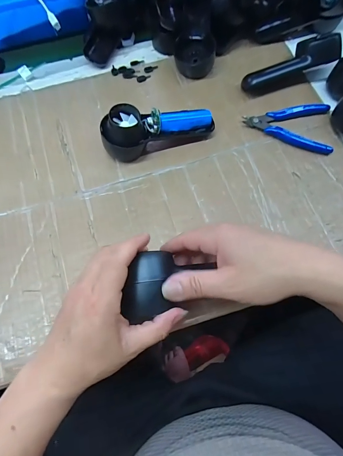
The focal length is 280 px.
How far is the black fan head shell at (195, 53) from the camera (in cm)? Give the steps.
Edges: (194, 35), (194, 79)
Physical size ~ 6.6 cm
Size in pixels = 79 - 35 = 44 px
Distance = focal length * physical size / size in pixels = 280 * 6.6 / 44 = 42.0 cm
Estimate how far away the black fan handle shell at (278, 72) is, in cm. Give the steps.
Edges: (241, 83), (341, 41)
Physical size ~ 15.8 cm
Size in pixels = sqrt((341 - 241)**2 + (83 - 41)**2) = 108 px
Distance = focal length * physical size / size in pixels = 280 * 15.8 / 108 = 41.0 cm
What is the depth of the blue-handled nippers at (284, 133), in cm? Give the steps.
Edges: (242, 118), (329, 111)
Physical size ~ 12.1 cm
Size in pixels = sqrt((329 - 242)**2 + (118 - 111)**2) = 87 px
Distance = focal length * physical size / size in pixels = 280 * 12.1 / 87 = 38.9 cm
